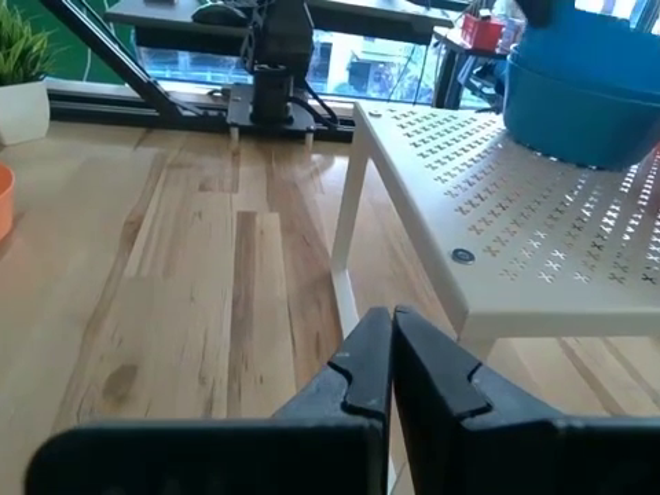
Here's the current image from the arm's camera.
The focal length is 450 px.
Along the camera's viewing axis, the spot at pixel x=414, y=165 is 237 mm out.
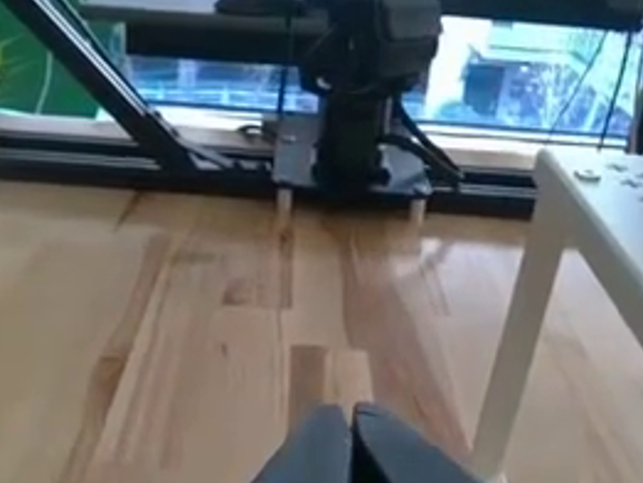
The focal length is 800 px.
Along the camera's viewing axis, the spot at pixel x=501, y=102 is 3341 mm out.
